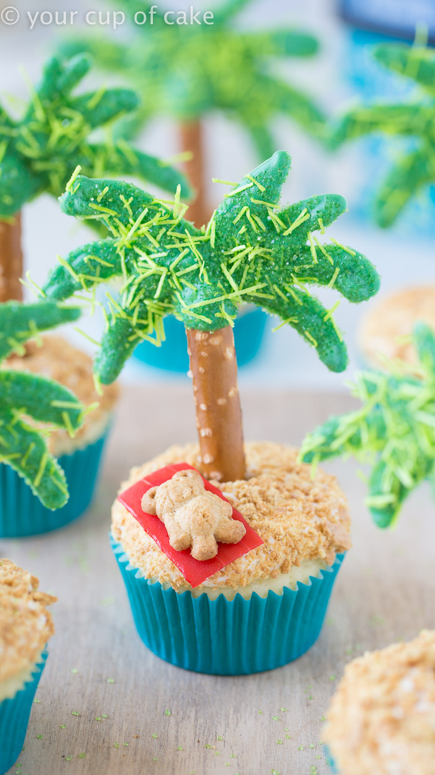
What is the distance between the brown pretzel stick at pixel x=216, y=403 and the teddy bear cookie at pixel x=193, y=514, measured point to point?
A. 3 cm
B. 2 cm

A

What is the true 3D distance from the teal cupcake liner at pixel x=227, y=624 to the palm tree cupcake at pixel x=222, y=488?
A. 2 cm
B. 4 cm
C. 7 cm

B

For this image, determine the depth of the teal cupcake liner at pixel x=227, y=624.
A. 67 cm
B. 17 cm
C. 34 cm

C

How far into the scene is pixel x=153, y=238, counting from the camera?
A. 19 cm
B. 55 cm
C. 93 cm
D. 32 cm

D

